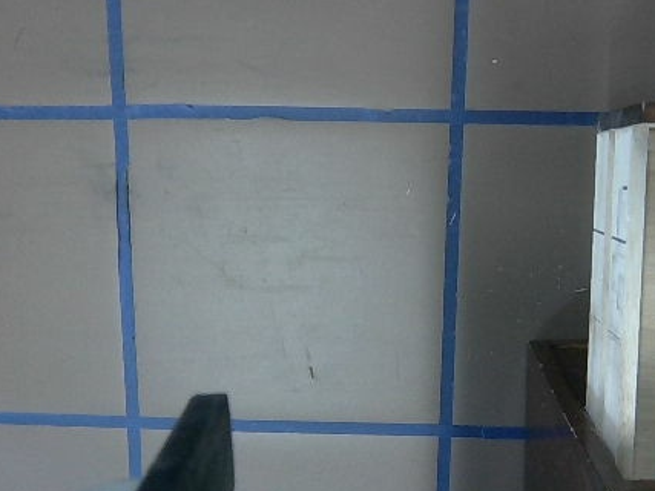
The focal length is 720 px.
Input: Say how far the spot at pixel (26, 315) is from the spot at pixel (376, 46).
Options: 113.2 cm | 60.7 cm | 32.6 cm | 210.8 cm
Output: 32.6 cm
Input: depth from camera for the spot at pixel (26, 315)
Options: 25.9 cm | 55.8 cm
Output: 55.8 cm
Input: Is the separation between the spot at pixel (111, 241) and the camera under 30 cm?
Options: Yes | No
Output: No
